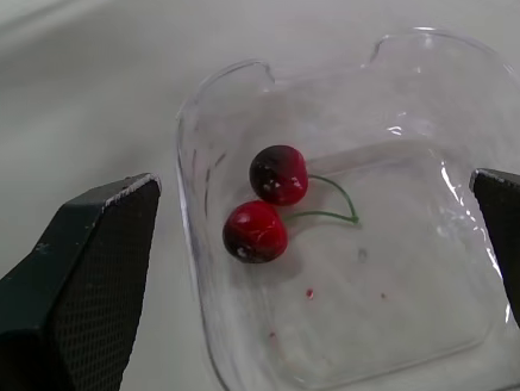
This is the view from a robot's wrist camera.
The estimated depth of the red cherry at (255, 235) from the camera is 222 mm.
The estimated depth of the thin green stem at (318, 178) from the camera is 253 mm.
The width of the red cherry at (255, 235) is 29 mm.
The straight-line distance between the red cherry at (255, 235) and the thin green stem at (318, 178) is 52 mm.
